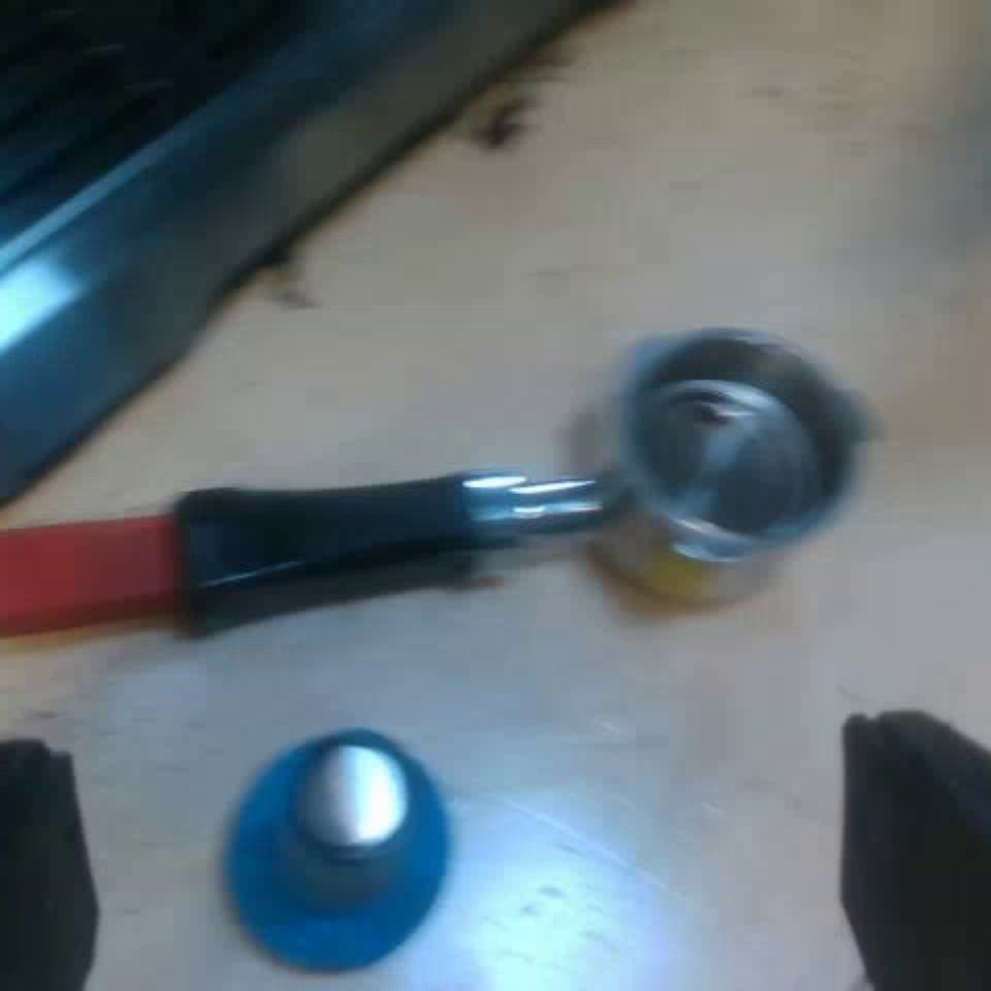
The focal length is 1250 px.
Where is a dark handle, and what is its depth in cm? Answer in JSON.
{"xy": [265, 552], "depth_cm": 28.6}
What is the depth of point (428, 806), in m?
0.28
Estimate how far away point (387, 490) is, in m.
0.30
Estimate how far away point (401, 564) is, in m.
0.30
